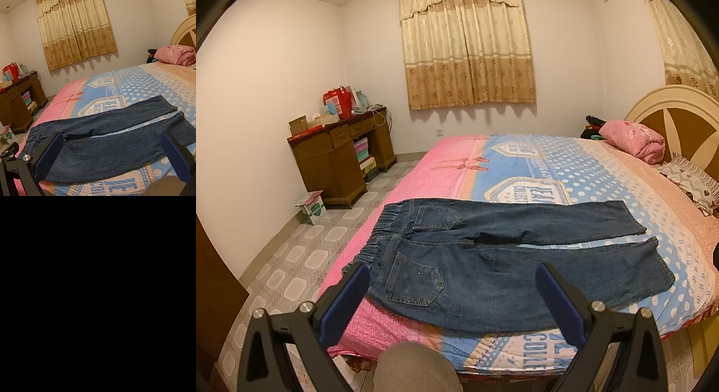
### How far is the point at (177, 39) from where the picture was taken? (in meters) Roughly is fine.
1.4 meters

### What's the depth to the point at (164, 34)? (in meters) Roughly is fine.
1.9 meters

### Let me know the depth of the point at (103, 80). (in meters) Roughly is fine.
1.4 meters

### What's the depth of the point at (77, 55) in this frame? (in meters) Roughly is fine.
2.3 meters

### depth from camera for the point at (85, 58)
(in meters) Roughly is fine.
2.4 meters

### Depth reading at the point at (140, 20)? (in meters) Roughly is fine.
2.0 meters

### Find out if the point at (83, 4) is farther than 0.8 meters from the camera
yep

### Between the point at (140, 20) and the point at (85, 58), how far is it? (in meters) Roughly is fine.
1.5 meters

